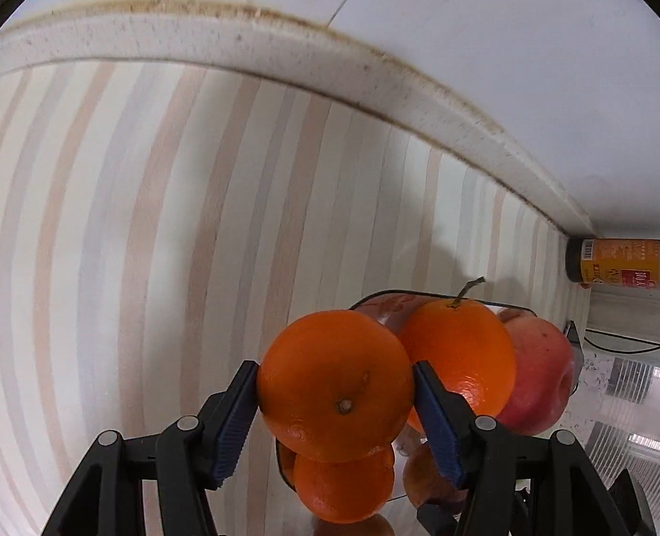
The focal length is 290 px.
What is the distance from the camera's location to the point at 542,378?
155 mm

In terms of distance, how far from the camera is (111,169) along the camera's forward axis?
0.12 m

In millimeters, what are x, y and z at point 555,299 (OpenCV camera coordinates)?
(293, 35, 298)

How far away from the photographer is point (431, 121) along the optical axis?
179 millimetres

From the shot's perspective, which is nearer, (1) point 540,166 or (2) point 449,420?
(2) point 449,420

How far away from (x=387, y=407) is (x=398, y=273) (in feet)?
0.38

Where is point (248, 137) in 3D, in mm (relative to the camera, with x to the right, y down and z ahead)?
(-47, -75, 152)

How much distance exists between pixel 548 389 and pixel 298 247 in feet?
0.65

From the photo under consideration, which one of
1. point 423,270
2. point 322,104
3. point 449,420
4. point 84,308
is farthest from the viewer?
point 423,270

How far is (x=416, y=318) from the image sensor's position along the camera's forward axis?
0.471ft

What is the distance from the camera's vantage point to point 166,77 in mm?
129

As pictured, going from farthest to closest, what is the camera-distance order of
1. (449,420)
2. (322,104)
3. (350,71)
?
(322,104)
(350,71)
(449,420)

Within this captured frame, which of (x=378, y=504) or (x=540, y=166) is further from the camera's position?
(x=540, y=166)

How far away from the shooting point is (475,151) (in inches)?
7.98

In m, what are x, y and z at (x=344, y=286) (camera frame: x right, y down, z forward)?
(0.009, 0.011, 0.178)

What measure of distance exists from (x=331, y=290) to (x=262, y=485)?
0.469 feet

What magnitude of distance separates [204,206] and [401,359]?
0.399 feet

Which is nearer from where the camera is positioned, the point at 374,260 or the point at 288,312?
the point at 288,312

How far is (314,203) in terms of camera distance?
0.554 feet

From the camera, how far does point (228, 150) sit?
148 millimetres

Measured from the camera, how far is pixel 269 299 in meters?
0.16

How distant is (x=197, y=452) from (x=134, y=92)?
184 millimetres

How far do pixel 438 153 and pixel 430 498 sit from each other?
9.40 inches
